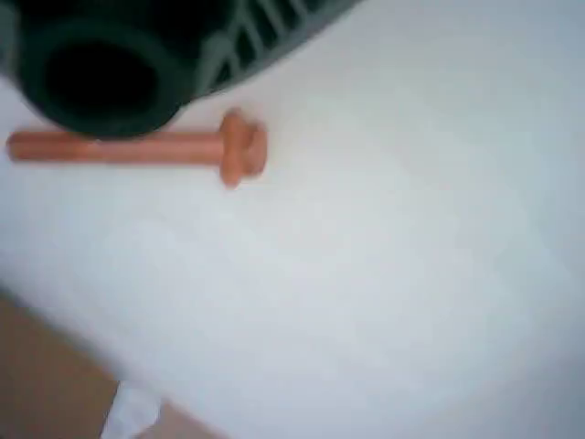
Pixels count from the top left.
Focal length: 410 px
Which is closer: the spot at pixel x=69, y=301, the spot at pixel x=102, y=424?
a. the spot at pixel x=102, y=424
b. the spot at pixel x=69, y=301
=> a. the spot at pixel x=102, y=424
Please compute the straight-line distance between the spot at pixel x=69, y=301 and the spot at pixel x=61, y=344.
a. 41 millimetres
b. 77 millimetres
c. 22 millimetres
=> c. 22 millimetres
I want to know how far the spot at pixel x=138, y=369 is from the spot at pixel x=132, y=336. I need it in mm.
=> 17 millimetres
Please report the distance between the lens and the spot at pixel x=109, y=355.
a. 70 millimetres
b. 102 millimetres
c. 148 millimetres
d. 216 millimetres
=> d. 216 millimetres
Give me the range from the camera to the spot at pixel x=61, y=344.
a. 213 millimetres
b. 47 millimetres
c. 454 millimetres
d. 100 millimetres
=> a. 213 millimetres
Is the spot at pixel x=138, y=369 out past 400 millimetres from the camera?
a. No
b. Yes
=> a. No
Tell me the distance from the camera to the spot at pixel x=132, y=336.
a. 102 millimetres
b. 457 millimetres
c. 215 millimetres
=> c. 215 millimetres
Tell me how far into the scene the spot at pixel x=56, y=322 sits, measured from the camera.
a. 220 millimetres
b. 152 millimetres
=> a. 220 millimetres
